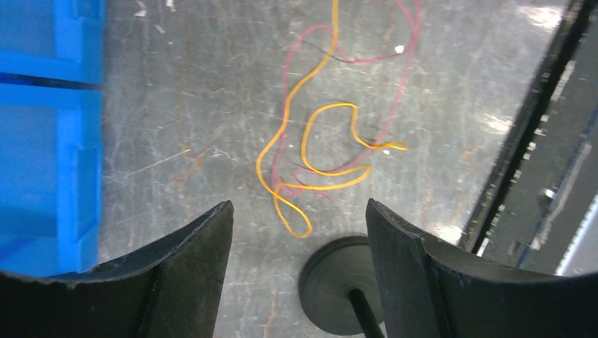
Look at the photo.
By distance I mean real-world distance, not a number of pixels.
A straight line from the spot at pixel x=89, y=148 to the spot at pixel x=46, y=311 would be 22.4 centimeters long.
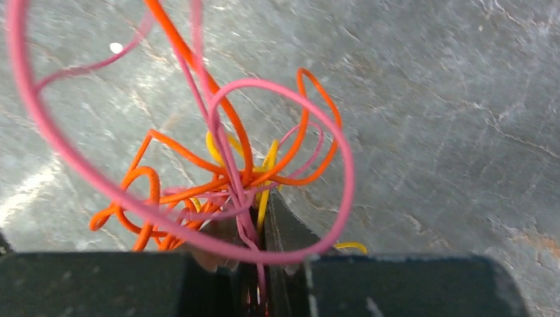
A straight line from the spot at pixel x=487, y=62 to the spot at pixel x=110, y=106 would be 20.9 centimeters long.
